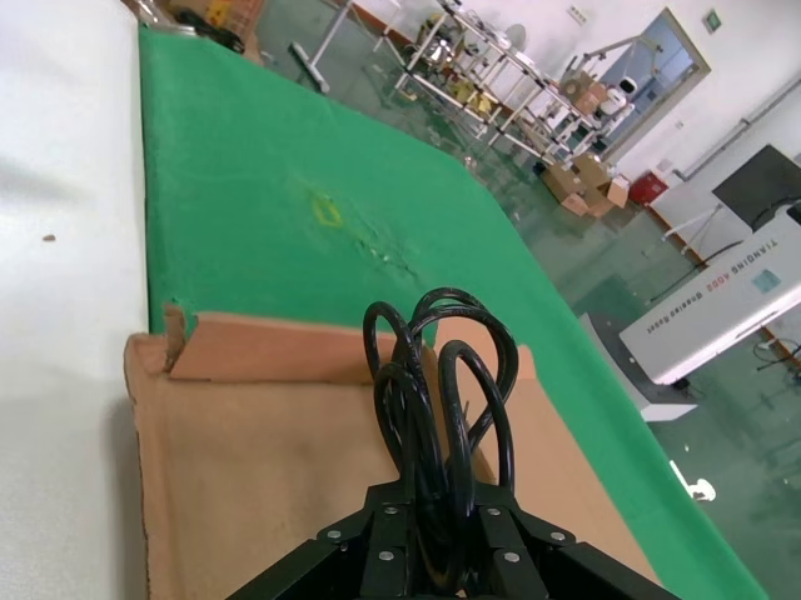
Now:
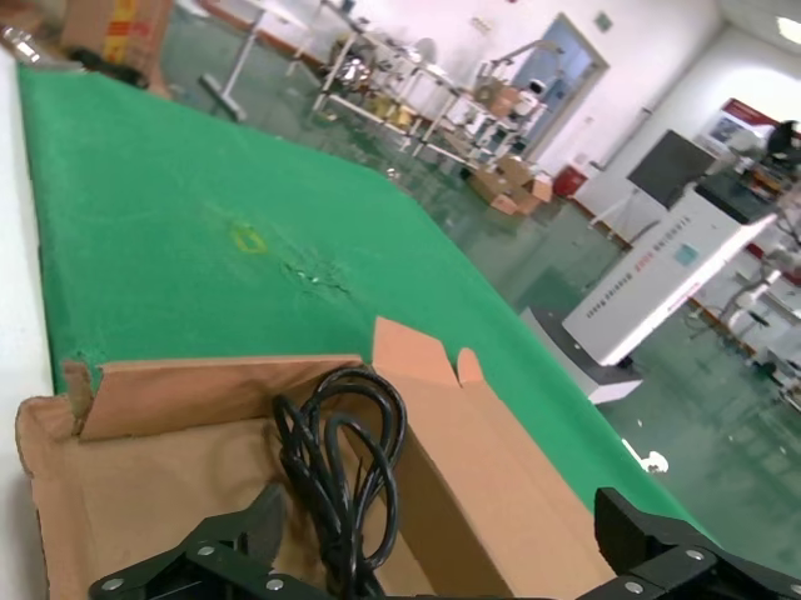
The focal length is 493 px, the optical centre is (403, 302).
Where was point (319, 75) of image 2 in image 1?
[405, 54]
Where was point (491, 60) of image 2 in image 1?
[583, 53]
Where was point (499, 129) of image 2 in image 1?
[582, 126]
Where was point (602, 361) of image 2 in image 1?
[656, 379]
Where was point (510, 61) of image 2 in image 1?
[603, 56]
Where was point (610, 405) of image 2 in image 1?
[659, 425]
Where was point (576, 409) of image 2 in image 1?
[626, 422]
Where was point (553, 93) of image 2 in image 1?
[645, 93]
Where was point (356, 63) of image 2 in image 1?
[443, 44]
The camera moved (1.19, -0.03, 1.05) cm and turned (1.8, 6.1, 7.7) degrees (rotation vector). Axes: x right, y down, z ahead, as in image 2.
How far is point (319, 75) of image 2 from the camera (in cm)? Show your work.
Match in image 1: (405, 54)
Lens distortion: small
With the camera's turn undone = (405, 54) rotated by (-1.8, -6.1, -7.7) degrees = (321, 76)
Shift in x = 321 − 319 = 2 px, too small to triangulate
Depth by eye ≈ 479.9 cm
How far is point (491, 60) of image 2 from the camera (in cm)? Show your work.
Match in image 1: (583, 53)
Lens distortion: small
With the camera's turn undone = (583, 53) rotated by (-1.8, -6.1, -7.7) degrees = (491, 61)
Shift in y = 61 − 60 = 1 px, too small to triangulate
Depth by eye ≈ 531.3 cm
